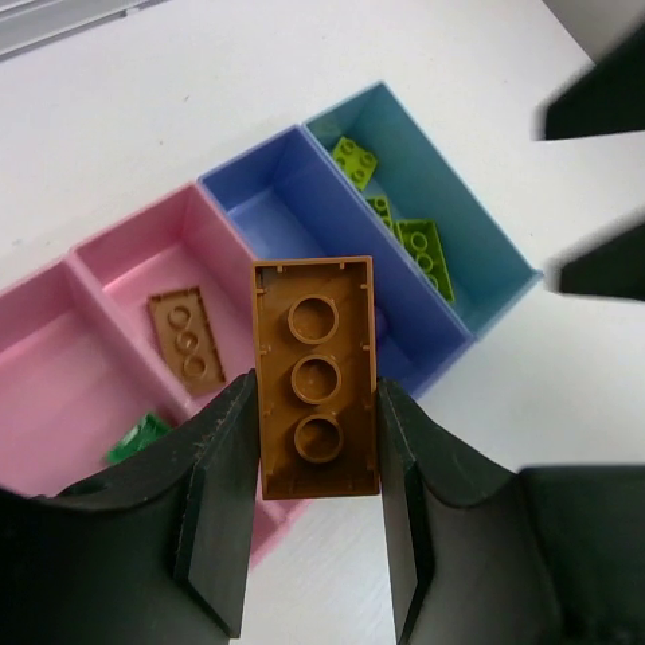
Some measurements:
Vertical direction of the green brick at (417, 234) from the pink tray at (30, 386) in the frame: up
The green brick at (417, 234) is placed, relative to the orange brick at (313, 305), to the right in this shot.
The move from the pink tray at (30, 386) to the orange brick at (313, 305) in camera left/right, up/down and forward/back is 163 millimeters right, 39 millimeters up and 144 millimeters back.
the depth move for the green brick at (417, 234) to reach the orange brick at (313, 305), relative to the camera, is closer
